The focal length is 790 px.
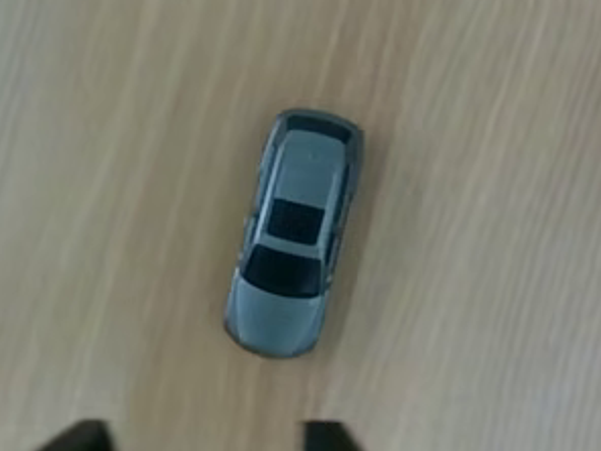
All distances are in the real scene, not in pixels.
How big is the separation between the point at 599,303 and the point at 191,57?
13.9 centimetres

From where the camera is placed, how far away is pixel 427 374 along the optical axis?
0.749 ft

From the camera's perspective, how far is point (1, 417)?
220 millimetres

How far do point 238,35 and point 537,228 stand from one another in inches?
4.06

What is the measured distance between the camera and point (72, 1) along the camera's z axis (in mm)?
222

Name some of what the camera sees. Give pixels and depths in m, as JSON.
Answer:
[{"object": "car", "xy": [295, 232], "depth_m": 0.207}]

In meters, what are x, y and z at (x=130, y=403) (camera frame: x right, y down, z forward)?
(-0.048, 0.051, 0.223)

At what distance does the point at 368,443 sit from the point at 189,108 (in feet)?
0.36

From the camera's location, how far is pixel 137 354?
22.3 cm

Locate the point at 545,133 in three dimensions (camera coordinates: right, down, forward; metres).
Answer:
(0.072, -0.027, 0.232)

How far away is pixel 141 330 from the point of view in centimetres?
22.3

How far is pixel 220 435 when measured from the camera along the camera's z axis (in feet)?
0.73

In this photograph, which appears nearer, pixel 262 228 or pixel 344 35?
pixel 262 228

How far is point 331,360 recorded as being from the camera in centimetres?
22.6

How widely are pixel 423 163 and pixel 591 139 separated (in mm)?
51

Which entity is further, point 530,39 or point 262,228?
point 530,39

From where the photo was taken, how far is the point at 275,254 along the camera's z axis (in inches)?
8.20
